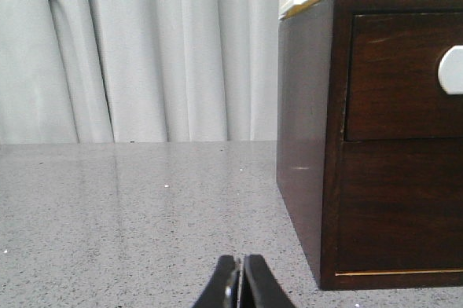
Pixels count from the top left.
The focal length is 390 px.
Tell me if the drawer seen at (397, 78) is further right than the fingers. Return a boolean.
True

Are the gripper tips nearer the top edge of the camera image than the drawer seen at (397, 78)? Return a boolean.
False

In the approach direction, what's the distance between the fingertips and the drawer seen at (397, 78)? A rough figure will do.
16 centimeters

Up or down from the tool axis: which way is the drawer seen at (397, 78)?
Up

